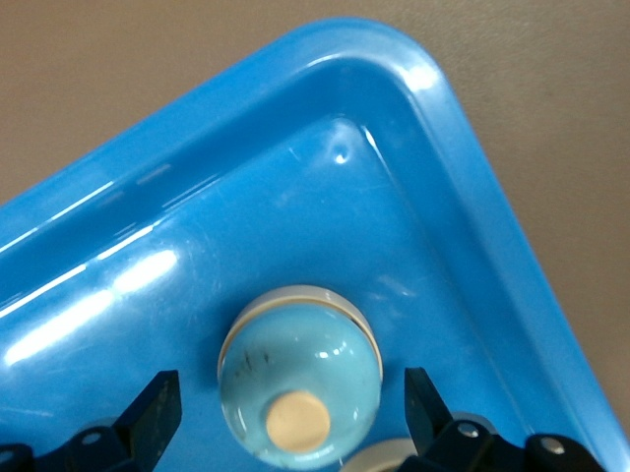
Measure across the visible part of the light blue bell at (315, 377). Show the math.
Physical span ≈ 6.0 cm
Edge pixels: (218, 377), (382, 377)
Span in the image = 382 − 218 = 164 px
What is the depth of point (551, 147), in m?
0.151
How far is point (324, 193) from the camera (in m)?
0.148
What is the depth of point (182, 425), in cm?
16.0
